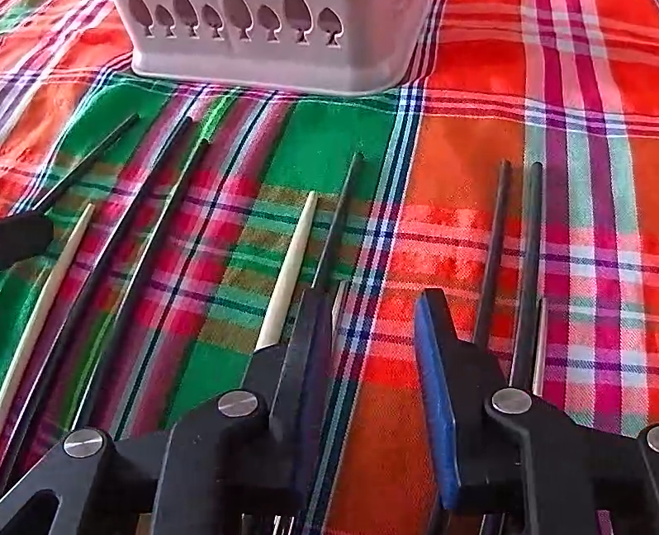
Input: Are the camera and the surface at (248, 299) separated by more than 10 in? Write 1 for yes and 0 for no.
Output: 0
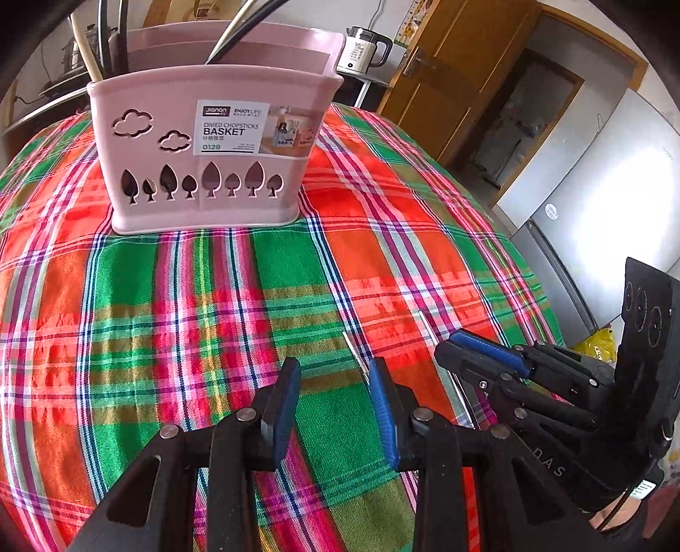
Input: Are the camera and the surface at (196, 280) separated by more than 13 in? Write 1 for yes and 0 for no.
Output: 0
